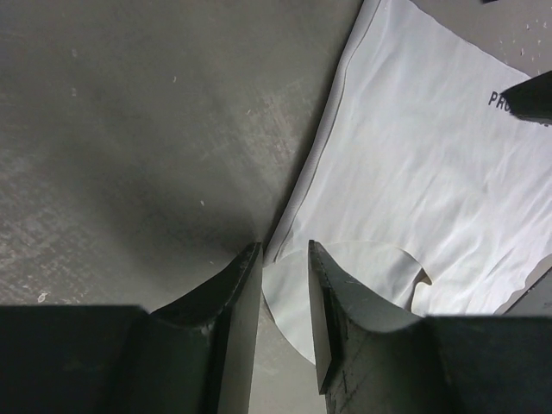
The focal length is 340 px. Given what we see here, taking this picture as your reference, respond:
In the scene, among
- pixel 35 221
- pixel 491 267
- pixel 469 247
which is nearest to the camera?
pixel 35 221

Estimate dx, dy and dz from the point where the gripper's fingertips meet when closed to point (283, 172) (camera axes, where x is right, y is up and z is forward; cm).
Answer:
(0.0, 3.4, -0.6)

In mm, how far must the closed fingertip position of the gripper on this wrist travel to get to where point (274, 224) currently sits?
12

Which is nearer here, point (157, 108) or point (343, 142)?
point (157, 108)

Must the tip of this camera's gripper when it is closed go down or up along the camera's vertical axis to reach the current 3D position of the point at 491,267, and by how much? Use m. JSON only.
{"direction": "down", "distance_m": 0.030}

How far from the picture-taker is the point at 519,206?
25.7 centimetres

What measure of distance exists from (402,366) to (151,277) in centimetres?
11.4

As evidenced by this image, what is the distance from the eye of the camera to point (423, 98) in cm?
16.6

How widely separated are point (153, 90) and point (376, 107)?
0.097 meters

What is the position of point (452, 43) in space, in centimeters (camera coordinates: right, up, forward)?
(8.3, 7.9, 16.1)

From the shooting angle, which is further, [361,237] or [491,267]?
[491,267]

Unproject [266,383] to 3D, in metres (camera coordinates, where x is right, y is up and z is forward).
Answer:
(-0.008, -0.100, 0.191)

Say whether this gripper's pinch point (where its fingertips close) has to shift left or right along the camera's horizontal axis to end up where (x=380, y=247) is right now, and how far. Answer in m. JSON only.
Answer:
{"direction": "right", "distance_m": 0.056}

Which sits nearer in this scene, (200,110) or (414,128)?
(200,110)

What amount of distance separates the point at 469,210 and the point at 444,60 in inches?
4.16

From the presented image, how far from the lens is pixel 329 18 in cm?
12.7

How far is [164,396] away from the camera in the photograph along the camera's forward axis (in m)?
0.045

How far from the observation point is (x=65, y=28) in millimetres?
92

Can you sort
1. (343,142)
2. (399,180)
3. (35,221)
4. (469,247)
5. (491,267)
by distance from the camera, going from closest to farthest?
(35,221) < (343,142) < (399,180) < (469,247) < (491,267)

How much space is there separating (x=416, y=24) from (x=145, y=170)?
0.427ft

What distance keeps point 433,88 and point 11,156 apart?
0.575 ft

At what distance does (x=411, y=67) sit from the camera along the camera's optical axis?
15.5 centimetres

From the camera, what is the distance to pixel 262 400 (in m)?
0.195

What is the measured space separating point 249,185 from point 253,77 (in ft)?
0.137

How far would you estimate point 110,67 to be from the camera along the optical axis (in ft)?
0.328

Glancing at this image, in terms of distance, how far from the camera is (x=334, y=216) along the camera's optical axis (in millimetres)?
166

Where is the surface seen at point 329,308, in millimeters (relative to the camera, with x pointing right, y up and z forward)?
(12, -25, 82)
